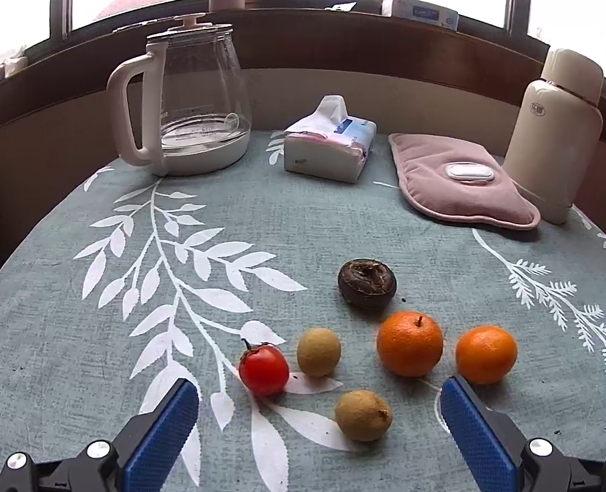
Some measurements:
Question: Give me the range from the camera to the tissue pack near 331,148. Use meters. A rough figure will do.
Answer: 0.36m

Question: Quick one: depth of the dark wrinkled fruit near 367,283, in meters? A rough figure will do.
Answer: 0.22m

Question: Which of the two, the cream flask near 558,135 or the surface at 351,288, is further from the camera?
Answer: the cream flask near 558,135

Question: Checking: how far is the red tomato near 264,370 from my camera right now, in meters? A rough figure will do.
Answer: 0.16m

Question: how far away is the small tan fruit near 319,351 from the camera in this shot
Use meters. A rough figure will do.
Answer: 0.17m

